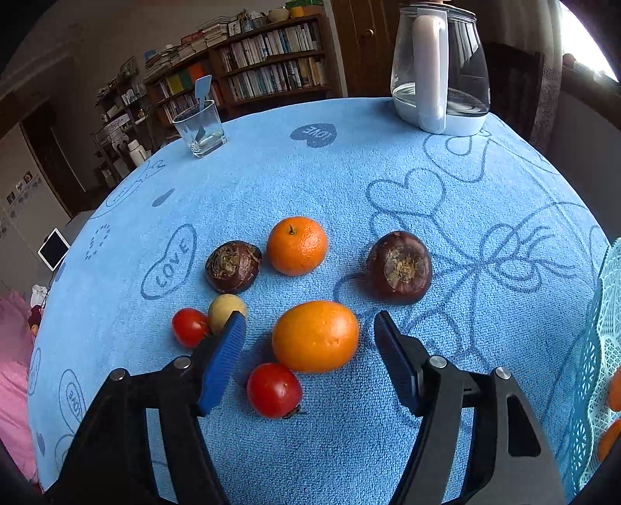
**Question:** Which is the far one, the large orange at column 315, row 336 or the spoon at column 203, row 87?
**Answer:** the spoon

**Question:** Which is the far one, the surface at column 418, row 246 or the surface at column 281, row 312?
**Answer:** the surface at column 281, row 312

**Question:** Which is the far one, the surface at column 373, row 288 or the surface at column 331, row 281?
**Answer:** the surface at column 331, row 281

